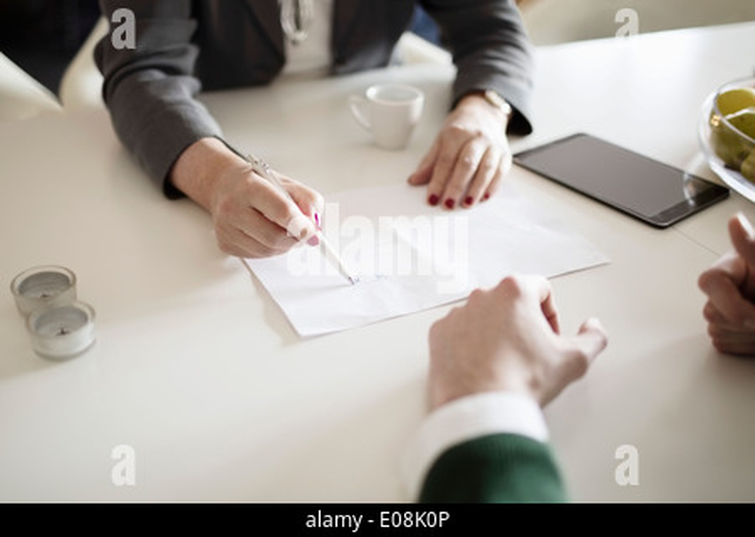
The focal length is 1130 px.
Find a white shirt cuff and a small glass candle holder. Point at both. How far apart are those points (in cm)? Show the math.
White shirt cuff: pixel (468, 428), depth: about 75.3 cm
Small glass candle holder: pixel (61, 329), depth: about 85.9 cm
Gap in the image plane: about 30.8 cm
Depth gap = 85.9 - 75.3 = 10.6 cm
Distance = sqrt(gap in the image plane^2 + depth gap^2) = sqrt(30.8^2 + 10.6^2) = 32.6 cm
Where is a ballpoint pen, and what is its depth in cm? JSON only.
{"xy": [321, 235], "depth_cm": 95.2}
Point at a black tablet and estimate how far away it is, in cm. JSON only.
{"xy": [623, 178], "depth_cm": 111.3}
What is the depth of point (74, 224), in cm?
100.2
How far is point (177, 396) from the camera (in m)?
0.818
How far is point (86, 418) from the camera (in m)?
0.800
